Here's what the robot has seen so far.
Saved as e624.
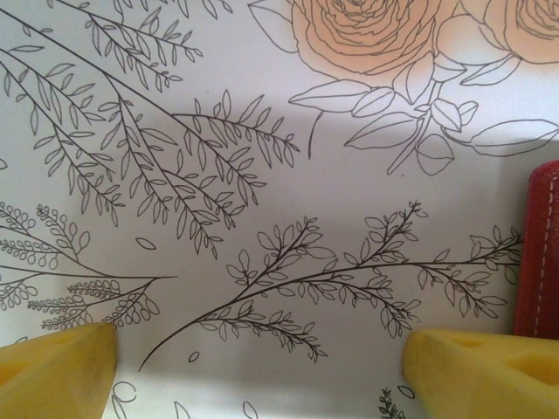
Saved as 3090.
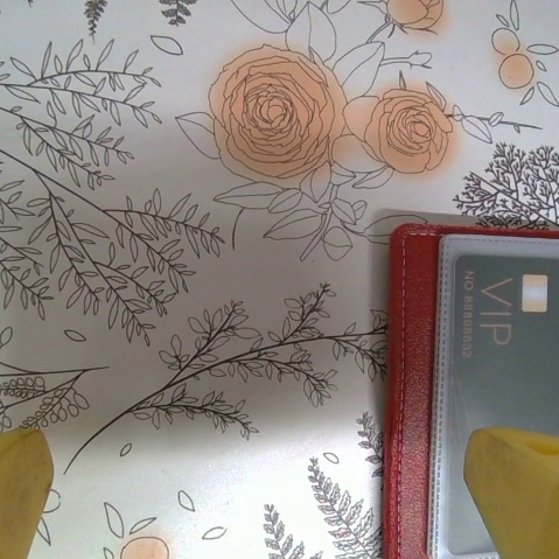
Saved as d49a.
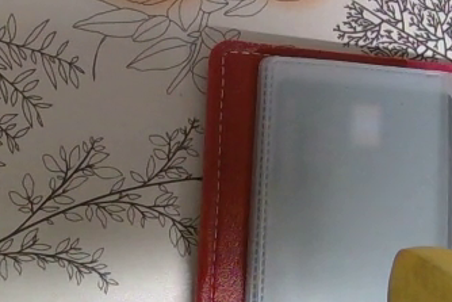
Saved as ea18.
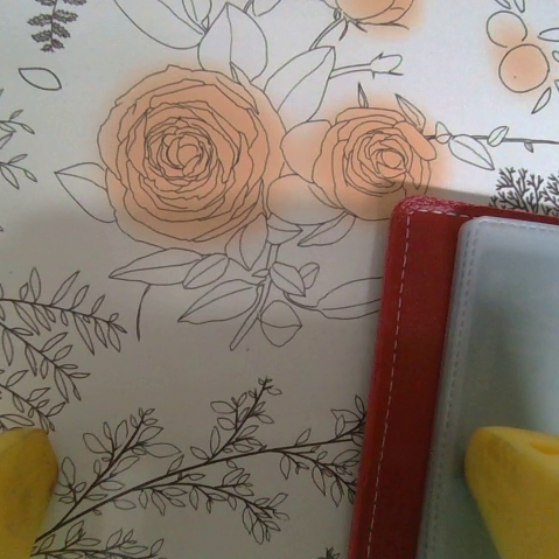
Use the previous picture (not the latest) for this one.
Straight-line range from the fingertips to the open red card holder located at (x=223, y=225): 5 cm.
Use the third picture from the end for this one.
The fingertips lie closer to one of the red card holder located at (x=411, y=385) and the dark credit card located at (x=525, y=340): the red card holder.
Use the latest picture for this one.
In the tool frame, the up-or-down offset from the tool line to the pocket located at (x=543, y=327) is 2 cm up.
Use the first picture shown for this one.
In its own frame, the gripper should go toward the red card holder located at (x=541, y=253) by 6 cm to the right and 3 cm up.
